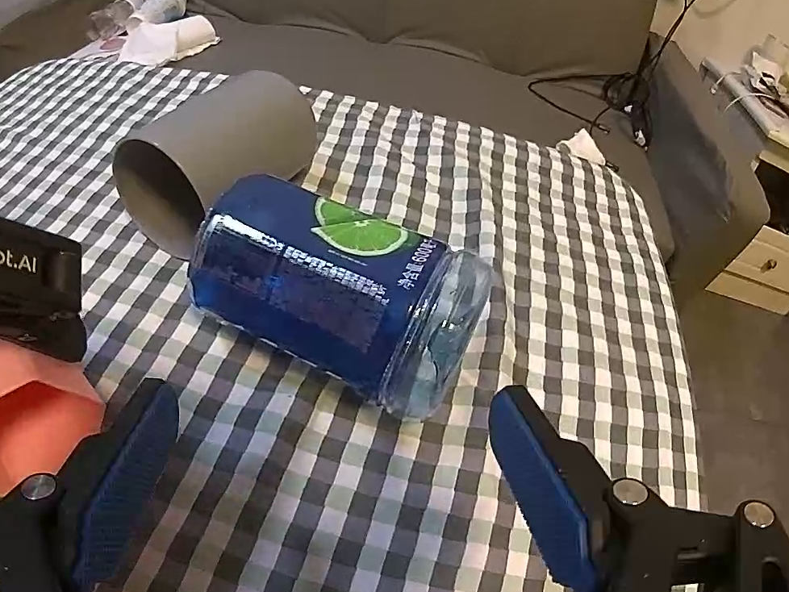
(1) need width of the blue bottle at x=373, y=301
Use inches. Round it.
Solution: 2
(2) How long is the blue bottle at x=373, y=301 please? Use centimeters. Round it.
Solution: 11
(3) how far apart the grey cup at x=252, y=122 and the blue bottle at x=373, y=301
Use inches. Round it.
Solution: 5
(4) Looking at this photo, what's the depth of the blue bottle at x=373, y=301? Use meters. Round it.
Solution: 0.17
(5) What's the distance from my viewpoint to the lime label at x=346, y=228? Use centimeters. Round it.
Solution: 19
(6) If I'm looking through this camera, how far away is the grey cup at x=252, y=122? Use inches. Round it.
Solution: 10
